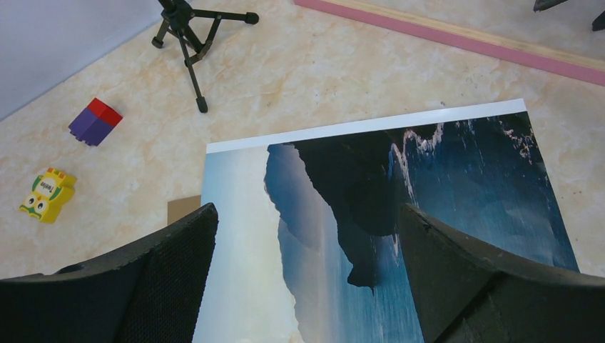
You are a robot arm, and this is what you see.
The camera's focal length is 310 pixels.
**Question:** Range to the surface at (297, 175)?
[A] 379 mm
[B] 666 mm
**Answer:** A

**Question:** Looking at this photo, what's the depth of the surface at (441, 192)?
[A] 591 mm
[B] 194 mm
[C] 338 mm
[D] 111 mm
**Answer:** C

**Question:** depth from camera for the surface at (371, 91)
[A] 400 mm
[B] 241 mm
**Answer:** A

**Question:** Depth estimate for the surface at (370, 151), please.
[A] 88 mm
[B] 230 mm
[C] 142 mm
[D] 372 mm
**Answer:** D

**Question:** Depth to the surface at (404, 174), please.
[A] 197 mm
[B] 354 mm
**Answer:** B

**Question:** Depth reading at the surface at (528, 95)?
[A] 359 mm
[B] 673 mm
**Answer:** A

